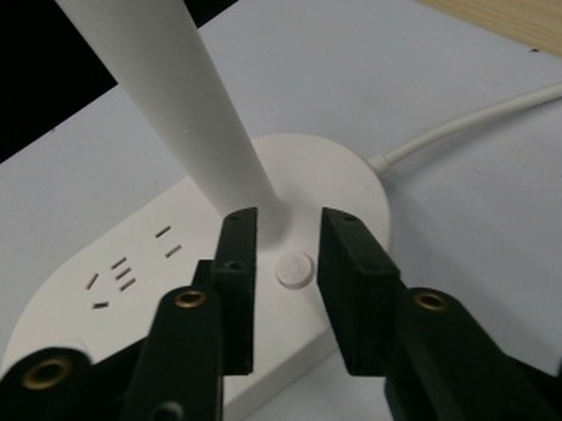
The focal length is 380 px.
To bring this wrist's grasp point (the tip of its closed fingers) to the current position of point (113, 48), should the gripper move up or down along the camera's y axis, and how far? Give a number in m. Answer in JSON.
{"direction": "up", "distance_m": 0.041}

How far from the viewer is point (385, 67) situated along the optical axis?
9.11 inches

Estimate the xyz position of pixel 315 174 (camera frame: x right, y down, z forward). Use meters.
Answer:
(0.014, -0.015, 0.165)

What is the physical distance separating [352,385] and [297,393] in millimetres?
21

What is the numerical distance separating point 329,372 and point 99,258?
0.113 meters

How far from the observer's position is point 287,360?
0.130 meters

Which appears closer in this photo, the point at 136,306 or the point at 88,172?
the point at 136,306

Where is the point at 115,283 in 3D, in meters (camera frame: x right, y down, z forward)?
(-0.073, 0.032, 0.162)

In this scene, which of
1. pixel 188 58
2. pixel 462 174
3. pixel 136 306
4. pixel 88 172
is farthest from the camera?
pixel 88 172

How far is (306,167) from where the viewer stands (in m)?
0.168

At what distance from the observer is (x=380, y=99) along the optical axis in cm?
21.9

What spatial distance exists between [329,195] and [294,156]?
0.027m

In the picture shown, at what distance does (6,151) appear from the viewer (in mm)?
328

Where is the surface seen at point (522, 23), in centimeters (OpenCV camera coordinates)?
(14.3, -11.1, 23.7)

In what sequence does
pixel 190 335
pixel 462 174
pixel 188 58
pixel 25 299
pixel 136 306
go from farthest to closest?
1. pixel 25 299
2. pixel 462 174
3. pixel 136 306
4. pixel 188 58
5. pixel 190 335

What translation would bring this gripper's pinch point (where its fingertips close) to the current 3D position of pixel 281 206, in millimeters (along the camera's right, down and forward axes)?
(0, -8, 39)

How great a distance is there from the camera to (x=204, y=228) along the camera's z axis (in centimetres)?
16.5

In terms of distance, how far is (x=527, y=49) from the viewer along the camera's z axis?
210mm

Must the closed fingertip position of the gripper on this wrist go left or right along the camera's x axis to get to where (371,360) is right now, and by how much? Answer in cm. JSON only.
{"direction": "right", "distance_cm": 1.8}

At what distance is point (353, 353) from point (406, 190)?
12.2 cm

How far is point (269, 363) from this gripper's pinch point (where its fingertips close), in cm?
4.9

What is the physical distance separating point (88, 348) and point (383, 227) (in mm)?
126

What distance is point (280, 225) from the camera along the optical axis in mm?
150

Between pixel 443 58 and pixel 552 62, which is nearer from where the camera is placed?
pixel 552 62

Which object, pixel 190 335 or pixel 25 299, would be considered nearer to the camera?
pixel 190 335

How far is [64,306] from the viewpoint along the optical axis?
0.533 ft
